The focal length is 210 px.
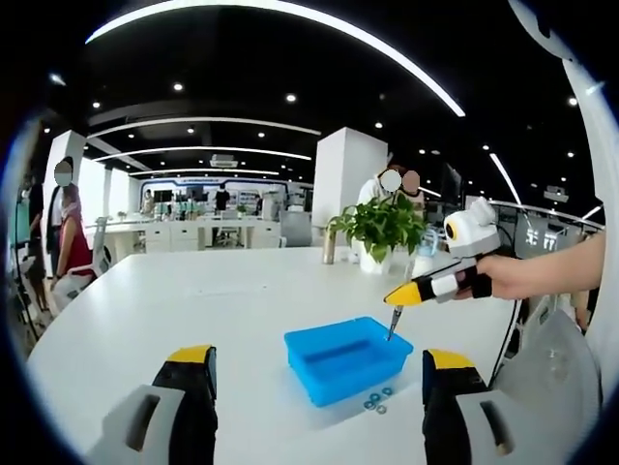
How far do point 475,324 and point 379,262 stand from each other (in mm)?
419

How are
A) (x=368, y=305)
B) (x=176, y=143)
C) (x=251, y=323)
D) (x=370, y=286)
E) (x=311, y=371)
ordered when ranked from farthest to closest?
1. (x=176, y=143)
2. (x=370, y=286)
3. (x=368, y=305)
4. (x=251, y=323)
5. (x=311, y=371)

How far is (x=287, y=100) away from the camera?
2318 mm

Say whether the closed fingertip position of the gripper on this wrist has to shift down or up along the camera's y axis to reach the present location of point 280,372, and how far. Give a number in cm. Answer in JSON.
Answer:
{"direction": "down", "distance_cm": 13.1}

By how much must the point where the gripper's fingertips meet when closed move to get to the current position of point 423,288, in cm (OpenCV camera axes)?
(12.5, -1.2, 11.9)

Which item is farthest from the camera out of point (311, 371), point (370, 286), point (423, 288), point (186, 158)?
point (186, 158)

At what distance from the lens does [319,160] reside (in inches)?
137.44

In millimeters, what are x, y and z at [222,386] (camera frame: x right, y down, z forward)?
(-144, 195, 222)

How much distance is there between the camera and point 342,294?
607mm

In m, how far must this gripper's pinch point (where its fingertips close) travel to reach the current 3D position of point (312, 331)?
0.216

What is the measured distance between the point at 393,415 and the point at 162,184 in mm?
6554

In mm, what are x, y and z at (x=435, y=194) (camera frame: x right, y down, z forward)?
(3090, -1549, 4801)

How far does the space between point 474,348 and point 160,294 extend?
0.812 meters

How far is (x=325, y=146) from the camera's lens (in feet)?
10.780

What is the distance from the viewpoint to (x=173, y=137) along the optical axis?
9.583 feet

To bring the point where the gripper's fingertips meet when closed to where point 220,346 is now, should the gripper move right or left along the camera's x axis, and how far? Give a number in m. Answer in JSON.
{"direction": "left", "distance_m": 0.190}

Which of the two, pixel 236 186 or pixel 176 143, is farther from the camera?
pixel 236 186

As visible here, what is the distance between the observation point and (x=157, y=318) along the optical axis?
0.334 meters

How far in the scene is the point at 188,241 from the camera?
2.151m

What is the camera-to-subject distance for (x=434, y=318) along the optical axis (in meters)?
0.461

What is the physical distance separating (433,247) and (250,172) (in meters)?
5.063

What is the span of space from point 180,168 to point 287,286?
19.101ft

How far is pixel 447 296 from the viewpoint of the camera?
22.5 centimetres

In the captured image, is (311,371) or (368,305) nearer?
(311,371)

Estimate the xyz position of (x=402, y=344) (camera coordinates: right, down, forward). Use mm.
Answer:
(128, 148, 282)

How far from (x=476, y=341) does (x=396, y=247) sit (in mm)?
475

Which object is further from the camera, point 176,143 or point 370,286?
point 176,143
